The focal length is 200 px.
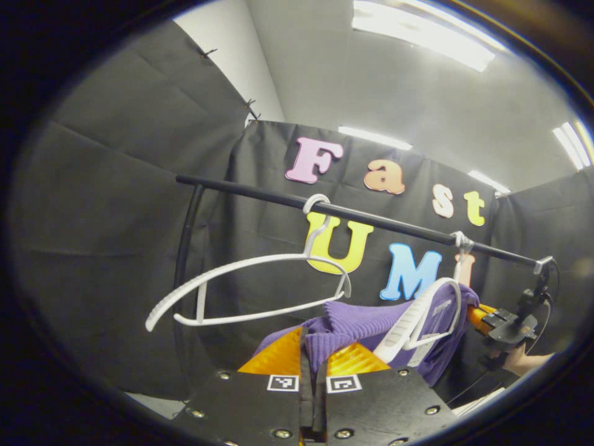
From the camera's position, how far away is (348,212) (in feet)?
0.880

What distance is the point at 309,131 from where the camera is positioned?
113.9 centimetres

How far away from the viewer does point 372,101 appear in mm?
1906

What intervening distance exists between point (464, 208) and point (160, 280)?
1760 millimetres

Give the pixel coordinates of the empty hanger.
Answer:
(249, 291)

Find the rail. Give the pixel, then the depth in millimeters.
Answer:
(356, 215), 267 millimeters

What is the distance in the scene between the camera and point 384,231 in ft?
3.068

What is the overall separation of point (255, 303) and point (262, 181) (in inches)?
27.59

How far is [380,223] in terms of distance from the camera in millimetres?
263

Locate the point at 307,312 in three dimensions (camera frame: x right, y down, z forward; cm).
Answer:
(4.3, 45.3, 79.8)

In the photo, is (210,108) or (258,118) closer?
(210,108)

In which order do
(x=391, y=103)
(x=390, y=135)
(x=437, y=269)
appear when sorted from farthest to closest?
1. (x=390, y=135)
2. (x=391, y=103)
3. (x=437, y=269)

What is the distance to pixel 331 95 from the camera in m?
2.009

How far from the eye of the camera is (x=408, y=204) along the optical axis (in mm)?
982

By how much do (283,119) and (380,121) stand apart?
144.0cm

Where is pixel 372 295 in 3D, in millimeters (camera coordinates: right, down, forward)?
(353, 390, 832)

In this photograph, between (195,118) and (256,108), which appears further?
(256,108)

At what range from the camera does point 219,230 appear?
0.922 metres

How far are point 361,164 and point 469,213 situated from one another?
33.02 inches
